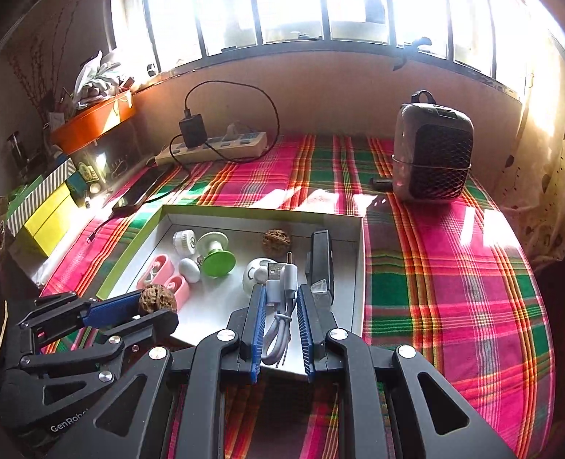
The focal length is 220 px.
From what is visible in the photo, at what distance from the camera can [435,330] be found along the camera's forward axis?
0.474ft

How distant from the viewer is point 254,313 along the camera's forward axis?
0.303ft

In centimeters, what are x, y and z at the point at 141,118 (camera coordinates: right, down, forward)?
(-39.7, -32.0, 48.6)

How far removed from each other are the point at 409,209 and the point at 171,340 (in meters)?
0.302

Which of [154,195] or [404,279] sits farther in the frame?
[154,195]

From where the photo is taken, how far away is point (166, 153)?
0.447m

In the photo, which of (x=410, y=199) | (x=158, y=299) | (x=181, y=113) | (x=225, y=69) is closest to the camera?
(x=158, y=299)

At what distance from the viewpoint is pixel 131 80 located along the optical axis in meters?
0.381

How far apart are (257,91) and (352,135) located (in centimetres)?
23.4

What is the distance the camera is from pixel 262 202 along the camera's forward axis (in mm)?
296

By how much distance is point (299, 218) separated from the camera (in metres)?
0.223

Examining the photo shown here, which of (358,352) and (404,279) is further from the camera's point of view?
(404,279)

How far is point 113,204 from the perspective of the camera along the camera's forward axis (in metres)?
0.360

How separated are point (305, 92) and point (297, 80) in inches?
1.22

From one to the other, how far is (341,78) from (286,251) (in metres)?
0.387

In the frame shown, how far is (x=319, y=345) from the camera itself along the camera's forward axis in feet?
0.236

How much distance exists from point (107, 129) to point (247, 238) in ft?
1.532

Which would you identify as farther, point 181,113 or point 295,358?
point 181,113

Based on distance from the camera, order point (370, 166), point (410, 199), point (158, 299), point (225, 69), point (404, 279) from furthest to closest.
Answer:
point (225, 69), point (370, 166), point (410, 199), point (404, 279), point (158, 299)

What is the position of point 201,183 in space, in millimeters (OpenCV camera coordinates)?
(-136, -78, 354)

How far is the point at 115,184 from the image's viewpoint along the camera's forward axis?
451mm

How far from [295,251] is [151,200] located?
0.274 meters

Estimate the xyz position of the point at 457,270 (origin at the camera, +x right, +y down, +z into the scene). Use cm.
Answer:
(18.8, 4.2, 18.4)
